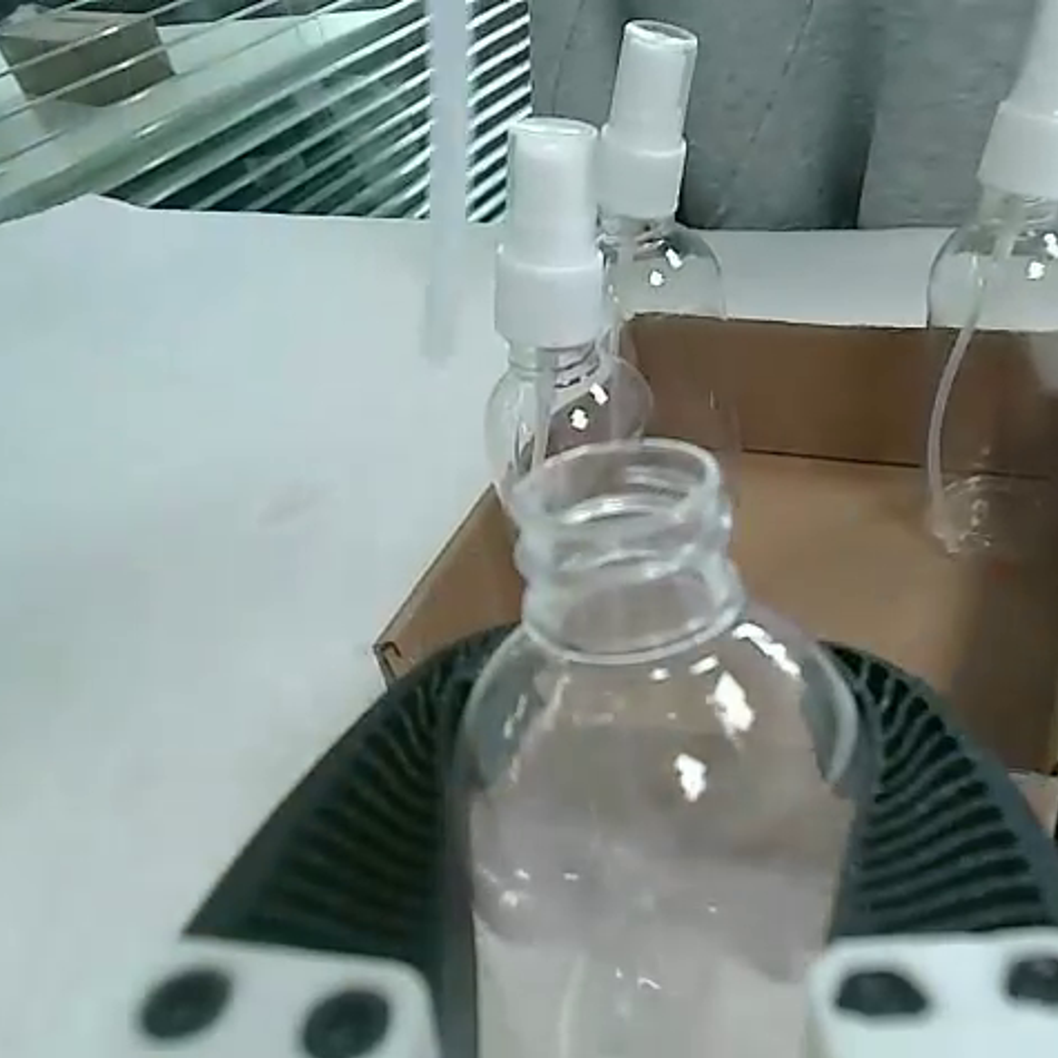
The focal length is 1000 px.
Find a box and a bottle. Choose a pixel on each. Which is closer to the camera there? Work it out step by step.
Box: at (831, 546), depth ≈ 34.1 cm
Bottle: at (658, 733), depth ≈ 10.9 cm
Depths: 10.9 < 34.1
Closer: bottle
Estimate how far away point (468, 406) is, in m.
0.464
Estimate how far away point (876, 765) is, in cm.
10.8
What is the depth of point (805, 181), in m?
0.554
